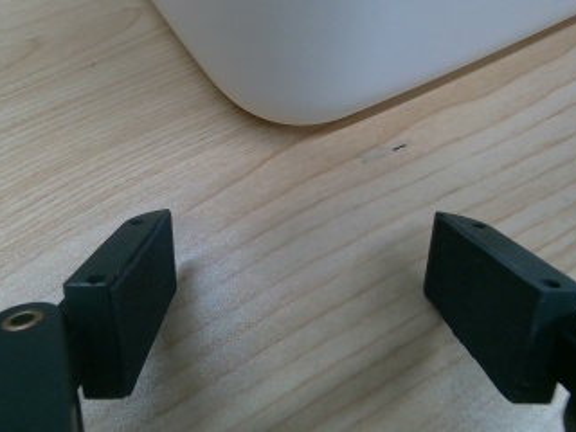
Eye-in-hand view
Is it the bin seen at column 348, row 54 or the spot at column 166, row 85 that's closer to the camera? Going with the bin seen at column 348, row 54.
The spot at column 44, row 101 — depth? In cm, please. 13.3 cm from the camera.
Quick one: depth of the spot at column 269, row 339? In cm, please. Approximately 9.9 cm.
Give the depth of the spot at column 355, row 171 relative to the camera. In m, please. The depth is 0.126 m.
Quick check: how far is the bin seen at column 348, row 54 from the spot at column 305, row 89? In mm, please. 15 mm or so.
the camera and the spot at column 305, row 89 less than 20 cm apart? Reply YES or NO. YES
